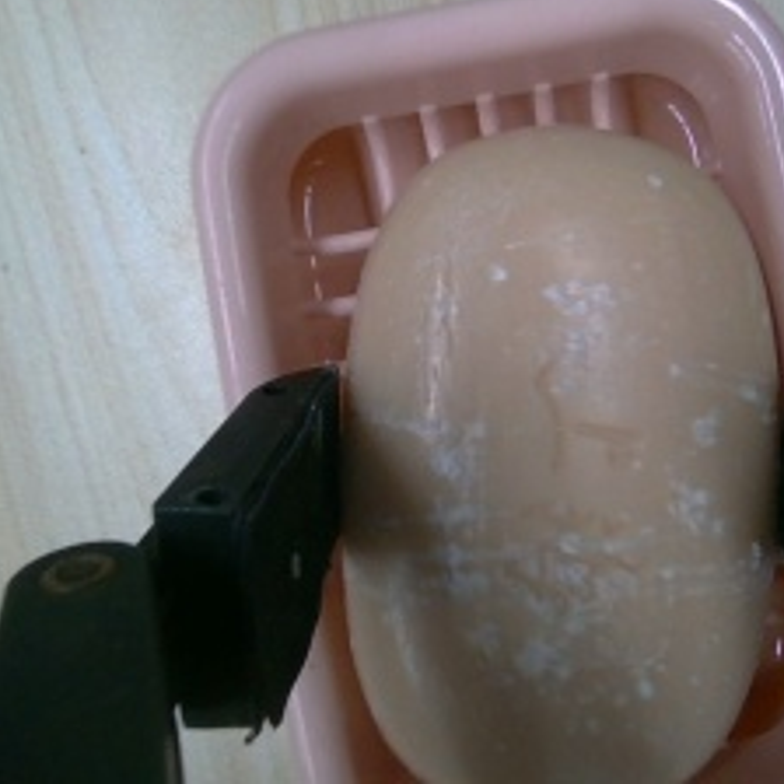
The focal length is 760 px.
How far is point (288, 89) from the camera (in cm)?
10.3
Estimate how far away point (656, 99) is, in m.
0.106
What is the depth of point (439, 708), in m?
0.074
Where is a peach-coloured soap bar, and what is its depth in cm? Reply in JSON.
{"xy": [561, 502], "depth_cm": 6.8}
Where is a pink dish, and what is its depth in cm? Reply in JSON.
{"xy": [642, 54], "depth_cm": 10.5}
